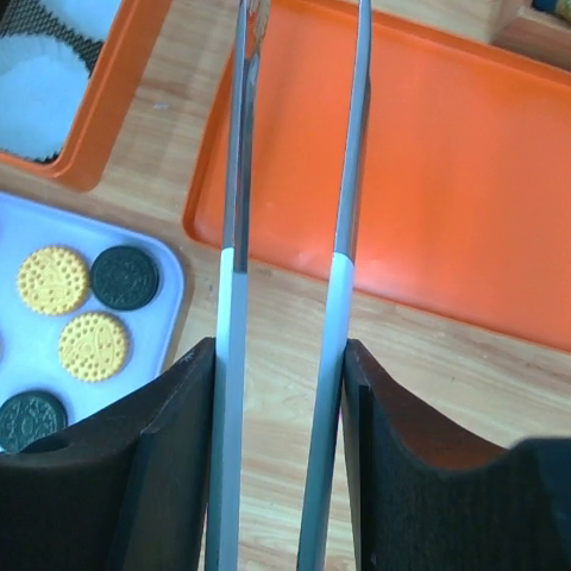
Q1. How wide is the golden cookie located at [94, 336], so I know how far to open the claw (inches)? Round it.
A1. 2

Q2. Tell me which of the orange tray located at [512, 143] and the orange box located at [77, 165] is more distant from the lens.
A2. orange tray

Q3. Give me the depth of the golden cookie located at [94, 336]. Answer in inches. Round it.
A3. 14

